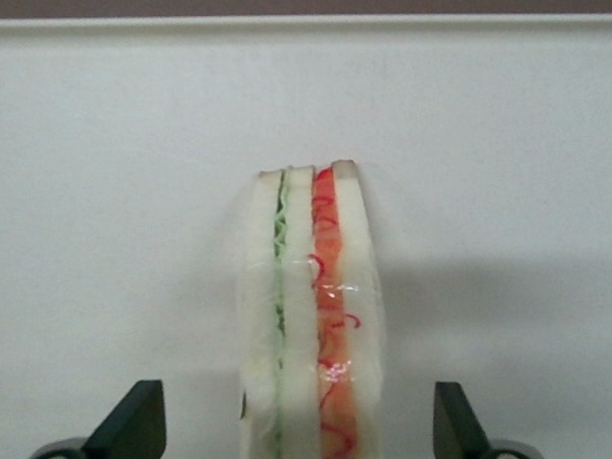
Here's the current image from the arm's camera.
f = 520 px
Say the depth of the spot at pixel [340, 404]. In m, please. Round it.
It's roughly 0.19 m from the lens.

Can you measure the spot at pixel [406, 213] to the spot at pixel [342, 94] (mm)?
It's about 64 mm.

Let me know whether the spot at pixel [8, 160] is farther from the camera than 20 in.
no

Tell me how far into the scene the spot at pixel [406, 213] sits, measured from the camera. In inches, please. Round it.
10 in from the camera.

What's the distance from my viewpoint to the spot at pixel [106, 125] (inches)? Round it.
Roughly 10 in from the viewpoint.

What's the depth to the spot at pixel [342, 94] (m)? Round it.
0.25 m.

